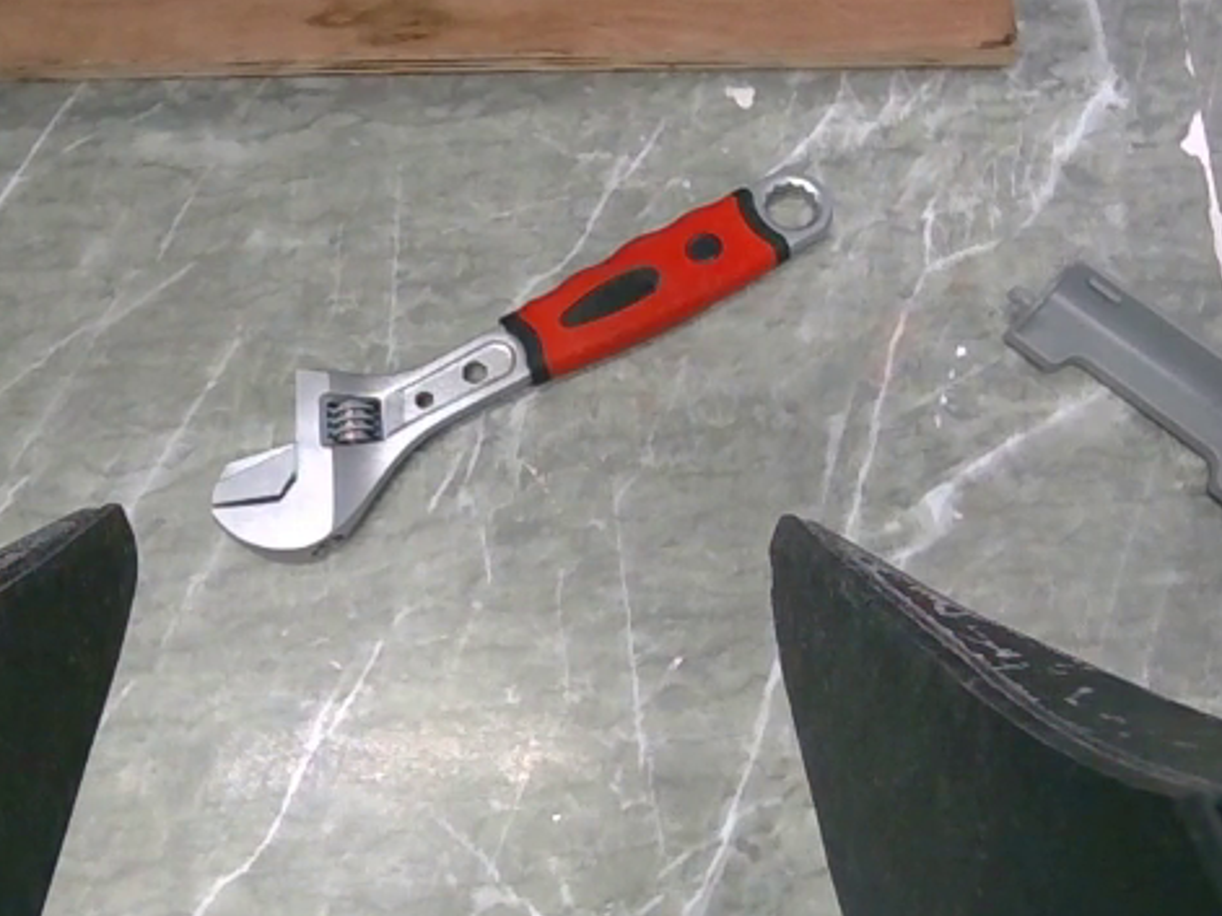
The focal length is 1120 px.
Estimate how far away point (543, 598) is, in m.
0.39
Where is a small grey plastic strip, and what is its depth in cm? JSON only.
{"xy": [1088, 328], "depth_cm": 40.0}
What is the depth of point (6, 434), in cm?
42.4
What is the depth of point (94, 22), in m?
0.48
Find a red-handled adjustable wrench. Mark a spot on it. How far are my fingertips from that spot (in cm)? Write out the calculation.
Where the fingertips would meet: at (446, 538), depth ≈ 14.9 cm
Red-handled adjustable wrench: at (291, 496), depth ≈ 39.5 cm
Ahead = object depth - fingertip depth = 39.5 - 14.9 = 24.6 cm
Right of the fingertips ≈ -6.5 cm
Down from the fingertips ≈ 1.4 cm
Distance = sqrt(ahead^2 + right^2 + down^2) = sqrt(24.6^2 + (-6.5)^2 + 1.4^2) = 25.5 cm
